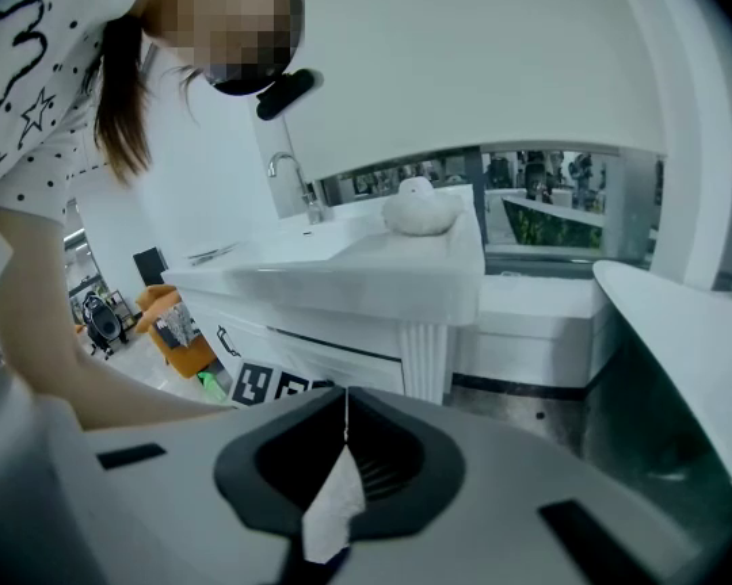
the white vanity at pixel (x=443, y=279)/the faucet at pixel (x=313, y=211) closer to camera: the white vanity
measured depth of the point at (x=221, y=214): 1002 millimeters
distance the white vanity at pixel (x=443, y=279) to the faucet at pixel (x=313, y=211): 626 millimeters
depth reading for the point at (x=460, y=336): 731 millimeters
the point at (x=277, y=385) depth (from camera): 216 millimeters
sensor-to-point at (x=368, y=367) distance: 294 millimeters
depth of the point at (x=461, y=362): 785 millimeters
dist the point at (x=460, y=336) to the point at (x=297, y=314): 636 millimeters
